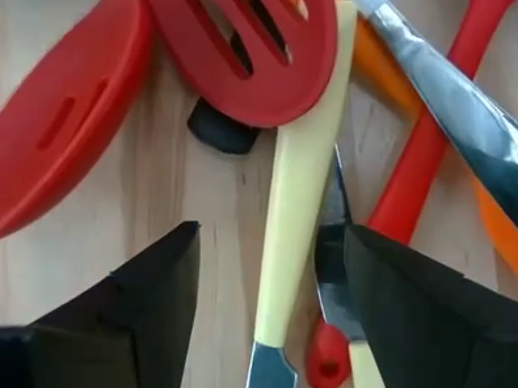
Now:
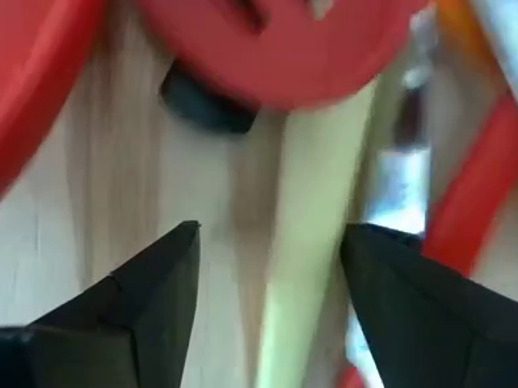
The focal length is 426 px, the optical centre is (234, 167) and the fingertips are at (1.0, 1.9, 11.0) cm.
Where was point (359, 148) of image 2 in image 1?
[329, 157]
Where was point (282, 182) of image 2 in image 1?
[272, 186]
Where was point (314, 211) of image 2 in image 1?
[294, 208]
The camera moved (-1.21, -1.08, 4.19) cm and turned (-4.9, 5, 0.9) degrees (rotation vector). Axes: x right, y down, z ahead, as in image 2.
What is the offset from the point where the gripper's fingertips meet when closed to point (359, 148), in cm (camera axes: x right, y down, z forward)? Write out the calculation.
Same point in image 1: (329, 157)
Lens distortion: small
With the camera's turn undone = (329, 157) rotated by (4.9, -5, -0.9) degrees = (291, 120)
Disparity in x = 291 - 359 = -68 px
Pixels from centre = 291 - 234 = 57 px
Depth = (focal length * move right - pixels from centre * move ahead) / disparity = (426 * (-1.21) - 57 * 4.19) / (-68) = (-515.46 - 238.83) / (-68) = -754.29 / (-68) = 11.1 cm
Right of the camera = (x - centre x) * depth / focal length = (359 - 234) * 11.1 / 426 = 3.3 cm
Down from the camera = (y - centre y) * depth / focal length = (148 - 167) * 11.1 / 426 = -0.5 cm
From the fingertips = (right, down, depth) - fingertips = (3.3, -0.5, 11.1) - (1.0, 1.9, 11.0) = (2.3, -2.4, 0.1) cm
Between the fingers? no
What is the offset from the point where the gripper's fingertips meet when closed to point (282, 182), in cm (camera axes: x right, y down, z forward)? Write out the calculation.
Same point in image 1: (272, 186)
Lens distortion: small
With the camera's turn undone = (272, 186) rotated by (4.9, -5, -0.9) degrees = (235, 149)
Disparity in x = 235 - 282 = -47 px
Pixels from centre = 235 - 234 = 1 px
Depth = (focal length * move right - pixels from centre * move ahead) / disparity = (426 * (-1.21) - 1 * 4.19) / (-47) = (-515.46 - 4.19) / (-47) = -519.65 / (-47) = 11.1 cm
Right of the camera = (x - centre x) * depth / focal length = (282 - 234) * 11.1 / 426 = 1.3 cm
Down from the camera = (y - centre y) * depth / focal length = (182 - 167) * 11.1 / 426 = 0.4 cm
From the fingertips = (right, down, depth) - fingertips = (1.3, 0.4, 11.1) - (1.0, 1.9, 11.0) = (0.3, -1.5, 0.1) cm
Between the fingers? maybe
